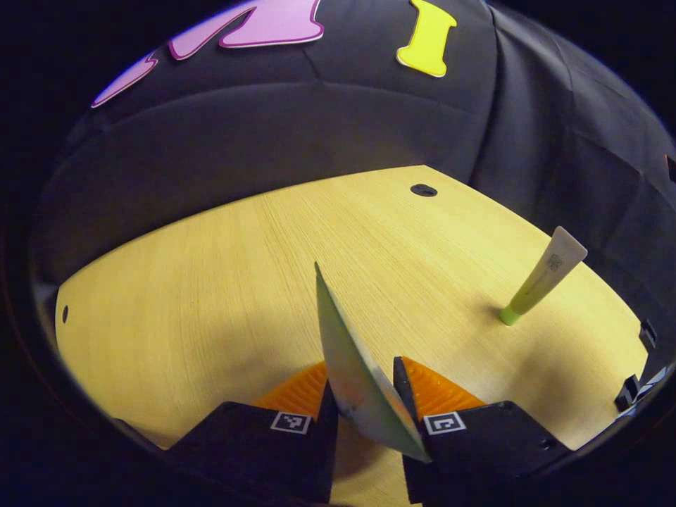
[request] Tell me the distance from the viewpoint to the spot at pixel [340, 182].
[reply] ~0.428 metres.
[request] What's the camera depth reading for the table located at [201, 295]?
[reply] ~0.216 metres.
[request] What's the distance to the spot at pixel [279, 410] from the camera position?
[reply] ~0.074 metres.
